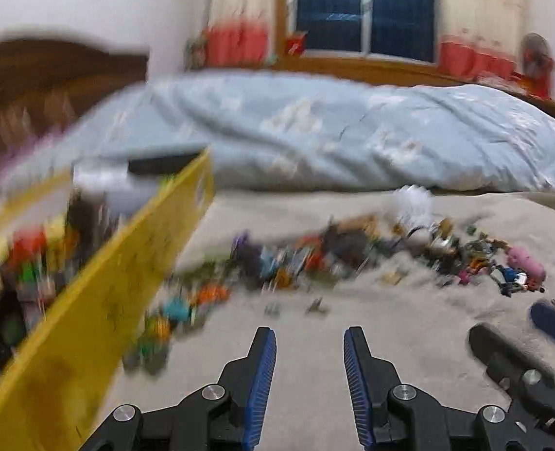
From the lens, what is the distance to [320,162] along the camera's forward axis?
1.616ft

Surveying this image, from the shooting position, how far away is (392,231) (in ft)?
1.181

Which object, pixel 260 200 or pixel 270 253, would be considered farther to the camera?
pixel 260 200

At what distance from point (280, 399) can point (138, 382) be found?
0.108 metres

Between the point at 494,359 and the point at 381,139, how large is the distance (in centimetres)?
50.9

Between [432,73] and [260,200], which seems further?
[432,73]

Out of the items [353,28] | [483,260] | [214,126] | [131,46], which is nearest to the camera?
[483,260]

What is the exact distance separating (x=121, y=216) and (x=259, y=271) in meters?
0.191

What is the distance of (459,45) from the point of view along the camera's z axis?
6.241 ft

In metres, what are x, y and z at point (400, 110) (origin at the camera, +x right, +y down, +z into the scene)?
(0.258, -0.258, 0.580)

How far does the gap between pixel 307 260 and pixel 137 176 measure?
14.66 inches

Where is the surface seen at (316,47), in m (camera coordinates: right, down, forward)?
(0.309, -1.654, 2.402)

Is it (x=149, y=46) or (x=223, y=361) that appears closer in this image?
(x=223, y=361)

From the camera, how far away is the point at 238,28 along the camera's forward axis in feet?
6.684

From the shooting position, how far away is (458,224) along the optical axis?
1.213ft

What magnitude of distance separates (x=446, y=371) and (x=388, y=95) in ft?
2.121

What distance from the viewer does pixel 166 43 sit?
1.937m

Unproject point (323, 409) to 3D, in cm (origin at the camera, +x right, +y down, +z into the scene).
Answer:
(2.7, 11.6, 16.1)

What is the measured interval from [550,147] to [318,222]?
2.126 feet

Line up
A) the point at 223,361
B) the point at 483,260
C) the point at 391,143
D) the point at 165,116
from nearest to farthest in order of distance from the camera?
1. the point at 223,361
2. the point at 483,260
3. the point at 391,143
4. the point at 165,116

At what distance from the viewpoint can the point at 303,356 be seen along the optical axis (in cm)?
20.4

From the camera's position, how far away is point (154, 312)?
9.85 inches

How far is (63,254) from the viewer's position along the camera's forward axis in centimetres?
26.8
